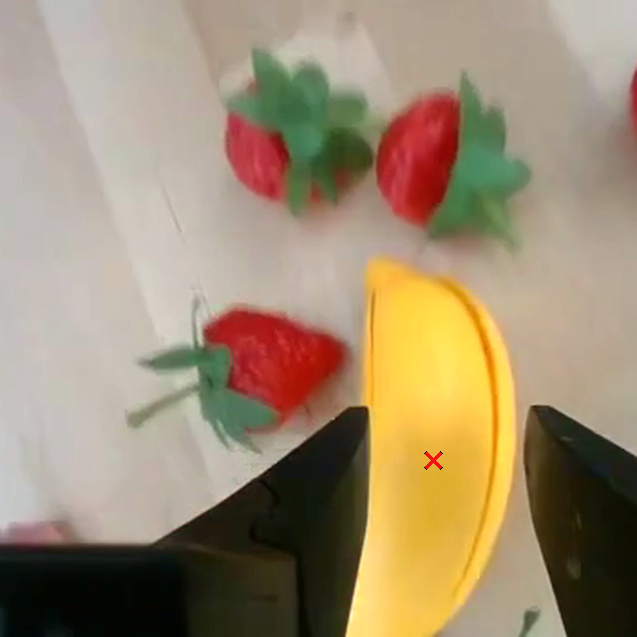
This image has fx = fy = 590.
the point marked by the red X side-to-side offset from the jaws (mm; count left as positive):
+3
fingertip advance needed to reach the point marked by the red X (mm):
10
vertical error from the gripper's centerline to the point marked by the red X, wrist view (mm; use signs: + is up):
-12
